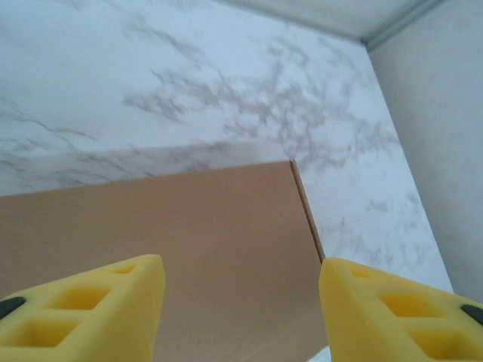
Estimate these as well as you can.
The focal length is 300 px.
**Question:** Please say if the cardboard at x=232, y=231 is on the left or right of the tool.
[A] left
[B] right
**Answer:** A

**Question:** How much more forward travel do the fingers need to be level with the cardboard at x=232, y=231?
[A] 5 inches
[B] 3 inches
**Answer:** A

